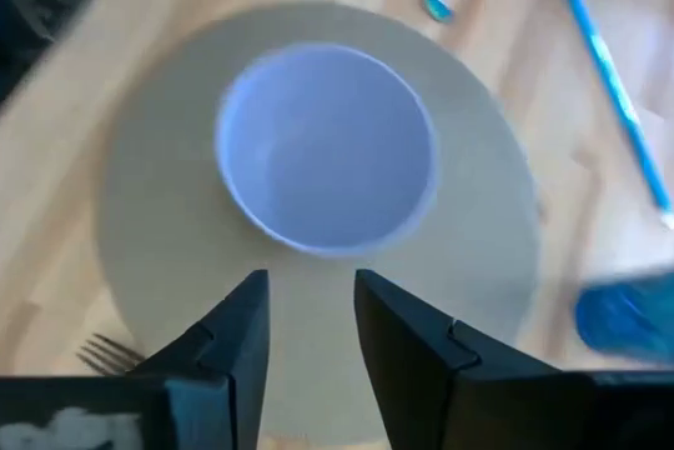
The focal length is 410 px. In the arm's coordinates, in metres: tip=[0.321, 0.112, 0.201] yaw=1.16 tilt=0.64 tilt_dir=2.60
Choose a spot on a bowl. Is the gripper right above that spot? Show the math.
Bowl: pixel (325, 143)
Where the gripper would land: (269, 318)
Gap right in the picture ≈ 0.043 m
Gap up in the picture ≈ 0.140 m
Picture right, in the arm's axes = (cos(yaw), sin(yaw)) = (cos(1.16), sin(1.16)) = (0.399, 0.917)
Picture up, in the arm's axes = (-sin(yaw), cos(yaw)) = (-0.917, 0.399)
Move = gap right × picture right + gap up × picture up = 0.043 × (0.399, 0.917) + 0.140 × (-0.917, 0.399) = (-0.111, 0.095) m
Target = tip + move = (0.321, 0.112) + (-0.111, 0.095) = (0.210, 0.207) m
Length of the move = √((-0.111)² + 0.095²) = 0.146 m
Lined up (within 0.02 m)? 0.146 ≥ 0.02, so no
